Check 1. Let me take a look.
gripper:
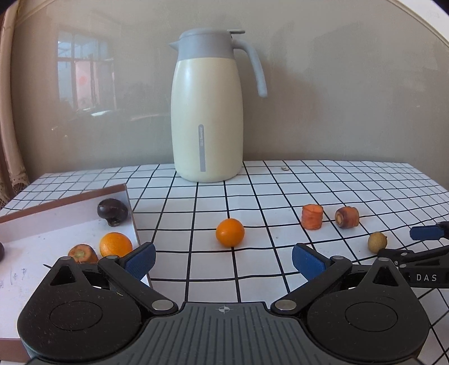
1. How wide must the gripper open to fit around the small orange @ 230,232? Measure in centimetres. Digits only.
3.2
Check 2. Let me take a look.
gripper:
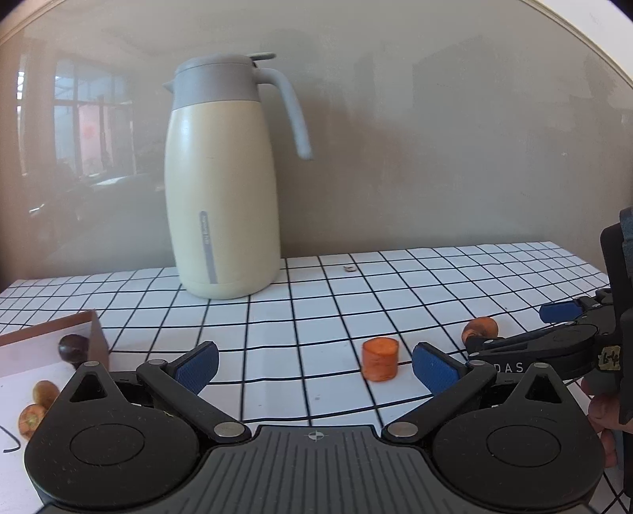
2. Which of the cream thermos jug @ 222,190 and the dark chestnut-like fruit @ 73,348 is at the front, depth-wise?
dark chestnut-like fruit
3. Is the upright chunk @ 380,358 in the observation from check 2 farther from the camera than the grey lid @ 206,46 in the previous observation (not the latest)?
nope
